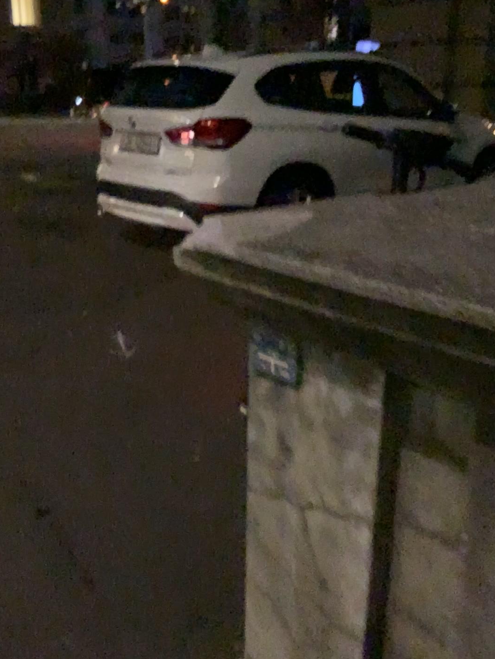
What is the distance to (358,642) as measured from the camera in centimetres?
121

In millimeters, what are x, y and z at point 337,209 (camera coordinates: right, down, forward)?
(144, -192, 1199)

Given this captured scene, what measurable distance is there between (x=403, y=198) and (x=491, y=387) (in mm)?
523

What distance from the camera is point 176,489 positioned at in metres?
2.53

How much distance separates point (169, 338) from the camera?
4.08m

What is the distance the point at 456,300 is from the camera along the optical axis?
2.68ft

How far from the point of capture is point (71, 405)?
3.22m

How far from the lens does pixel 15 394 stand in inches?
132

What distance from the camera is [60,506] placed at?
2.43 meters

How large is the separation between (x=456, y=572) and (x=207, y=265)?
1.94 feet

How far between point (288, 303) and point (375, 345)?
0.15 meters

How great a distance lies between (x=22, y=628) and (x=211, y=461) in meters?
1.00

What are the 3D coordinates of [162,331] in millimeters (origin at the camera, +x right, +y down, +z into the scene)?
(-474, 13, 4189)

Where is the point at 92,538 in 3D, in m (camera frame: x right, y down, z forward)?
(-0.47, 0.63, 2.25)

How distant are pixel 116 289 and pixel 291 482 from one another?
3874mm

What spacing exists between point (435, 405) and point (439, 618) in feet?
1.12

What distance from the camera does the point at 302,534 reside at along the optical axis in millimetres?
1258

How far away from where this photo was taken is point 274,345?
120cm

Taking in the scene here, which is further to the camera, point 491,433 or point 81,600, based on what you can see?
point 81,600
